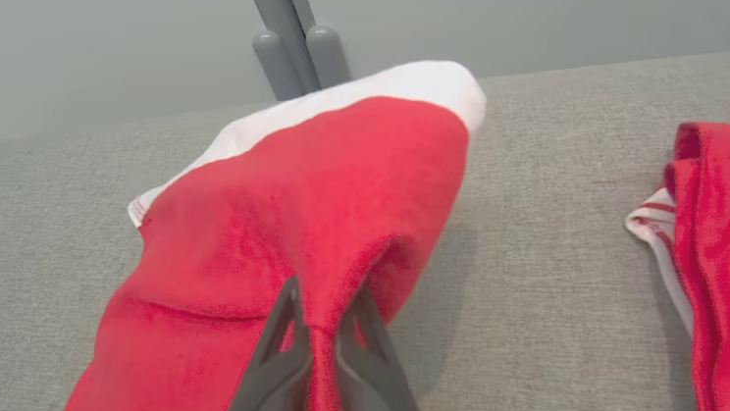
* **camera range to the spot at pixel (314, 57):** 61.8 centimetres
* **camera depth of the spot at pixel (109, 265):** 24.7 centimetres
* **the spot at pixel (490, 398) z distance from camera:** 16.9 centimetres
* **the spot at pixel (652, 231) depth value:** 19.3 centimetres
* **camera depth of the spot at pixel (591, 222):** 20.8 centimetres
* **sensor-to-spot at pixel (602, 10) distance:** 54.0 centimetres
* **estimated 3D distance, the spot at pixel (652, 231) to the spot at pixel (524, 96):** 11.0 centimetres
